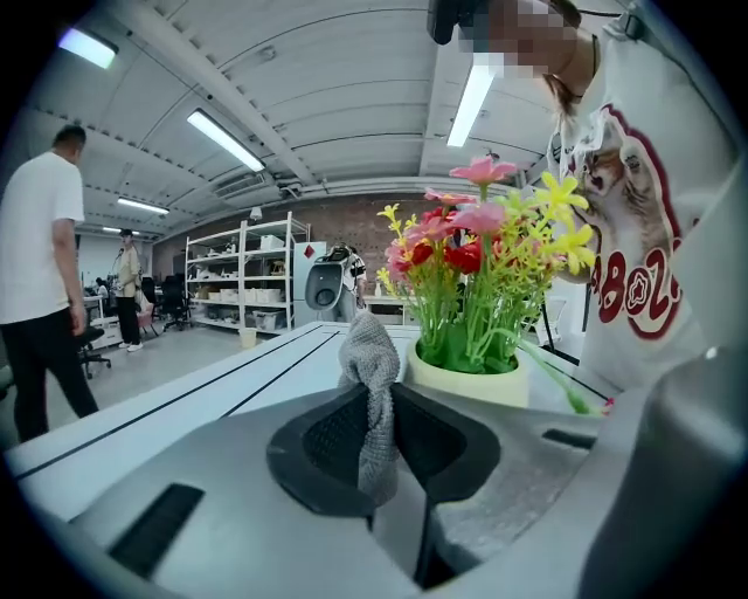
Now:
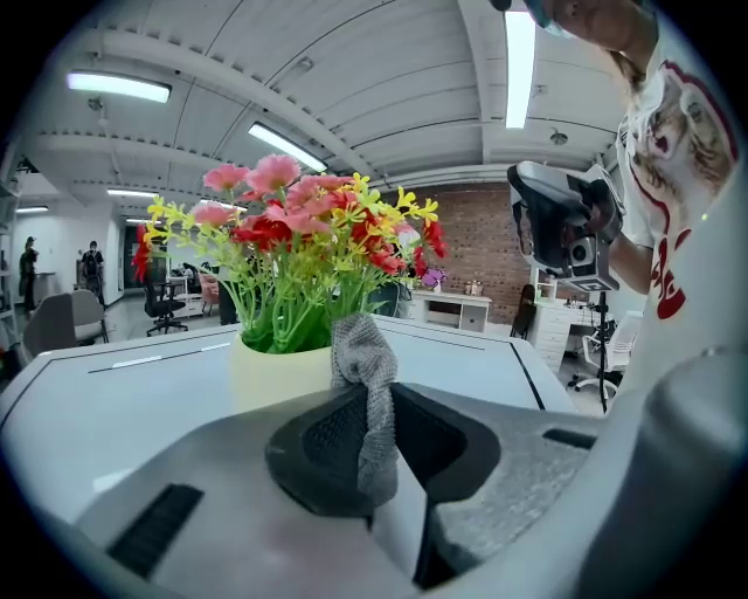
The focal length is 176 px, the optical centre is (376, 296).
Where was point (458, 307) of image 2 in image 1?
[400, 308]
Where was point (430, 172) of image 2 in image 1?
[369, 180]
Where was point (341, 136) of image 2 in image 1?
[284, 135]
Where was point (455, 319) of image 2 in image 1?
[397, 320]
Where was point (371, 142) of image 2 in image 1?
[313, 145]
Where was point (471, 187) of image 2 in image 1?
[406, 197]
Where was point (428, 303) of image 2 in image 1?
[370, 306]
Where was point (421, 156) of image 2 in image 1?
[361, 164]
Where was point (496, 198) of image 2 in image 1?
[427, 208]
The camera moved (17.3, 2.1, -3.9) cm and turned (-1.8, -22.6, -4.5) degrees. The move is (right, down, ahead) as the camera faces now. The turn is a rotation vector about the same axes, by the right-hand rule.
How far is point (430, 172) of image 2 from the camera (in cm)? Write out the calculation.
Same point in image 1: (369, 180)
Lens distortion: too large to triangulate
Depth by eye ≈ 232.7 cm
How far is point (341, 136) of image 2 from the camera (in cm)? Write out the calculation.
Same point in image 1: (284, 135)
Lens distortion: too large to triangulate
Depth by eye ≈ 203.0 cm
